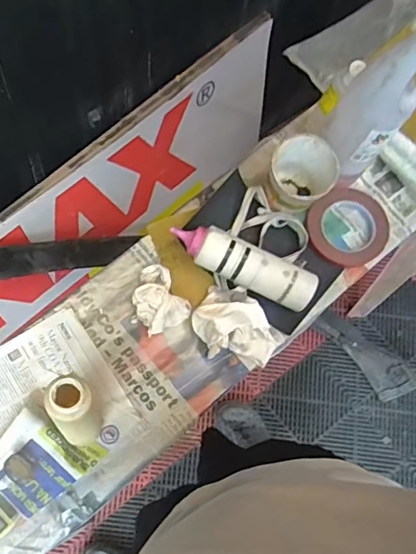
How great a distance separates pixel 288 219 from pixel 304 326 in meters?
0.16

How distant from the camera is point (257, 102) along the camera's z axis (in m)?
1.39

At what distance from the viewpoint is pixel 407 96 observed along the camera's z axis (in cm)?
69.2

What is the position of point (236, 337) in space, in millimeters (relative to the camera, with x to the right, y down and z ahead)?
(37, 87, 681)

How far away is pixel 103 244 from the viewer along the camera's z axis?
1164 millimetres

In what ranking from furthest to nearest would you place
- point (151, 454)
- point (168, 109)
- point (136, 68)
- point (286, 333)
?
point (168, 109), point (136, 68), point (286, 333), point (151, 454)

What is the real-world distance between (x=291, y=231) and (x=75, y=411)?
441 mm

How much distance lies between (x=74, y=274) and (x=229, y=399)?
0.56 m

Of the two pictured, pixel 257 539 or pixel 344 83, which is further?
pixel 344 83

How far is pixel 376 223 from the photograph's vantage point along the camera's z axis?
81.7 cm

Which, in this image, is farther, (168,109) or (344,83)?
(168,109)

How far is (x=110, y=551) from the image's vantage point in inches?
45.12

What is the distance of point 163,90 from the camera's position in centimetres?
112.4

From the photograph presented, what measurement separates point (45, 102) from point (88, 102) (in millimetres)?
109

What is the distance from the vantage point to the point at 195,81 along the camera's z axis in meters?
1.16

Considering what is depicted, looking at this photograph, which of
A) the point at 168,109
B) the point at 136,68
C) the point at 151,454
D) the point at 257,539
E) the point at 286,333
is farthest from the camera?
the point at 168,109

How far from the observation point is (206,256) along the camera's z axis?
0.70m

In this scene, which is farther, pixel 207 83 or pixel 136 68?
pixel 207 83

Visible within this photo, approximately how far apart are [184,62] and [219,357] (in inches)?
27.48

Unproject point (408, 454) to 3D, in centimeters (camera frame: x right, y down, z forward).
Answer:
(55.8, 50.9, 140.0)

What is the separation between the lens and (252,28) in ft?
4.01

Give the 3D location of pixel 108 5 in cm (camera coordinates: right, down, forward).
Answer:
(-17.0, -43.0, 88.6)

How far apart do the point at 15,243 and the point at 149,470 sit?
2.298 feet
